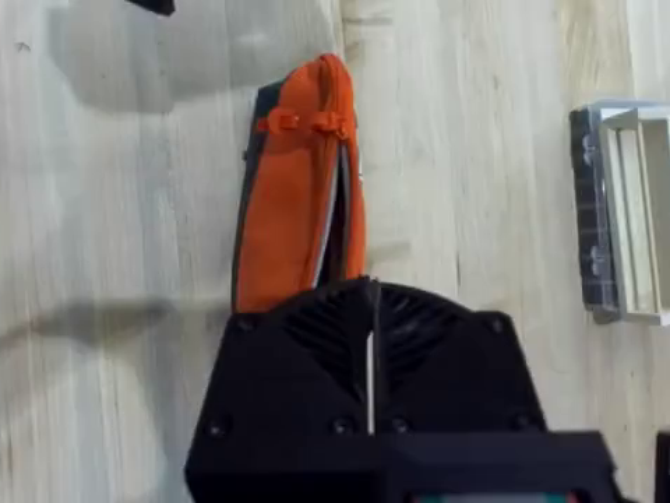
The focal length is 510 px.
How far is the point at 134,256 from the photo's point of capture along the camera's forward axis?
361mm

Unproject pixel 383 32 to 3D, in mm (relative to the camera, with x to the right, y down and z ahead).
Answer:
(41, -183, 424)

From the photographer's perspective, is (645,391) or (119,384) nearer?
(119,384)

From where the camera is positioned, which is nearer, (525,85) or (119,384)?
(119,384)

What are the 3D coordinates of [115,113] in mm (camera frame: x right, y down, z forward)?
(-150, -94, 358)

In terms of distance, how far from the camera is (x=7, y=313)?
0.34 m

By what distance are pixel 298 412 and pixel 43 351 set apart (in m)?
0.28

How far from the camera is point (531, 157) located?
0.47 metres

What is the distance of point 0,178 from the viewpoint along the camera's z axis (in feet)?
1.10

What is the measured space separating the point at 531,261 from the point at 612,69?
8.86 inches

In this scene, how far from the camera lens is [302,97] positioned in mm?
332

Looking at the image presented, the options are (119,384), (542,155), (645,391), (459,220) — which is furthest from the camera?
(645,391)

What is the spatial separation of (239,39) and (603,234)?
358mm

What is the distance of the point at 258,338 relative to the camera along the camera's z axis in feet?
0.52

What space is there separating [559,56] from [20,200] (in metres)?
0.47

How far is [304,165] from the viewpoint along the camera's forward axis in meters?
0.32

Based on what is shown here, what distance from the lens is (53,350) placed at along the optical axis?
345 millimetres

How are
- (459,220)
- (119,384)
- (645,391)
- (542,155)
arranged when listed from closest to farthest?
1. (119,384)
2. (459,220)
3. (542,155)
4. (645,391)

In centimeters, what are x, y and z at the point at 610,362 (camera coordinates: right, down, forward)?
(27.5, 11.1, 49.6)

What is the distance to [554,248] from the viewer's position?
47.7cm

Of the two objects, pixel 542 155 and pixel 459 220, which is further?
pixel 542 155

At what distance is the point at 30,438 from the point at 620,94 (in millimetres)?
590

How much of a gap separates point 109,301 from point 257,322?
0.23 meters
